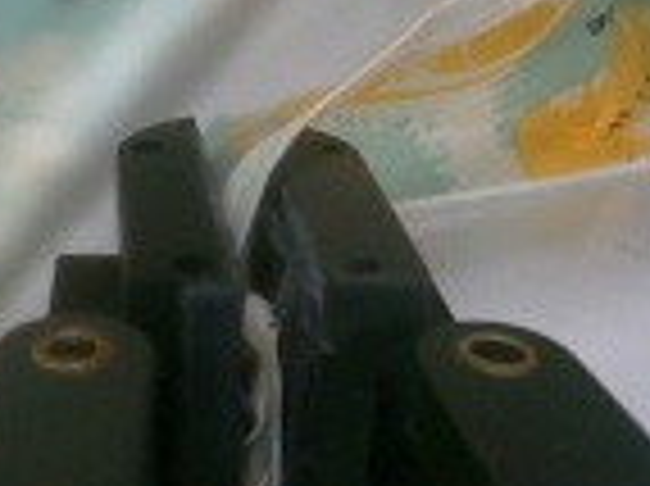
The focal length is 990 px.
What depth would a depth sensor at the camera report for pixel (388, 424)?
Options: 0.015m | 0.087m | 0.027m | 0.049m
-> 0.087m
What depth would a depth sensor at the camera report for pixel (102, 433)?
Options: 0.023m | 0.070m | 0.033m | 0.048m
-> 0.070m
What depth would a depth sensor at the camera report for pixel (302, 288)?
Options: 0.094m | 0.044m | 0.021m
-> 0.094m
